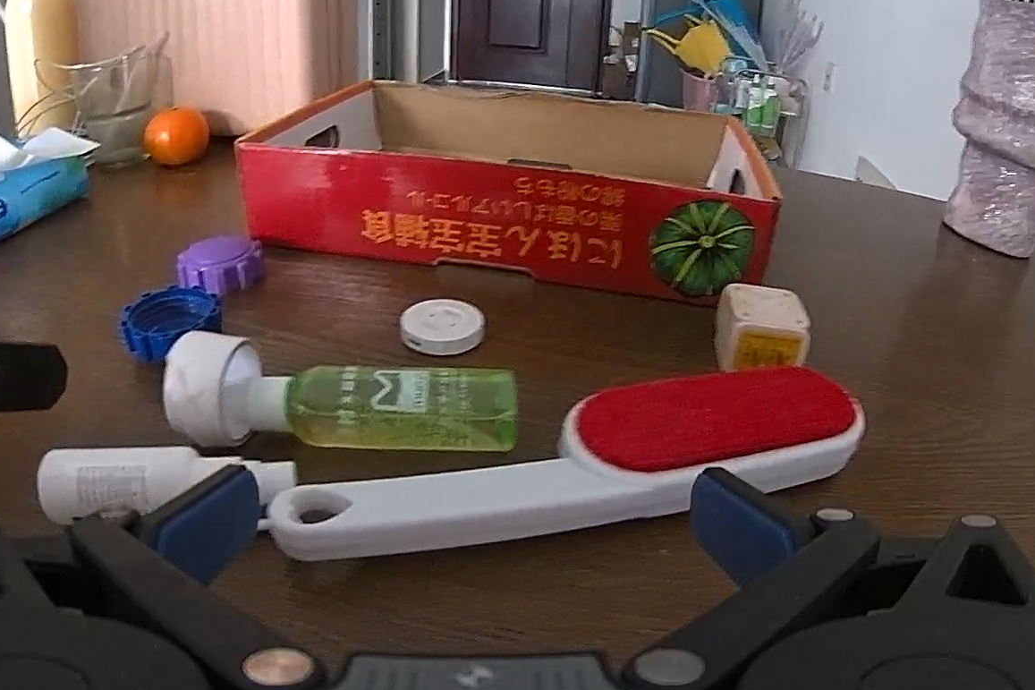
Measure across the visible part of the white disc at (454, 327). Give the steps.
Actual size ≈ 4.3 cm
Endpoints: (399, 327), (486, 327)
Size in the image = 486 − 399 = 87 px
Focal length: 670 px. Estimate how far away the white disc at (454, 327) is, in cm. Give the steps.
Depth = focal length × actual size / size in the image = 670 × 4.3 / 87 = 33.1 cm
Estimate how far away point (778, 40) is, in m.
2.30
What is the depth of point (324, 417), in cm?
24.6
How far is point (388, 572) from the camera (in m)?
0.21
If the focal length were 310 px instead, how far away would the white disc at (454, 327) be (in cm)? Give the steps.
Depth = focal length × actual size / size in the image = 310 × 4.3 / 87 = 15.3 cm
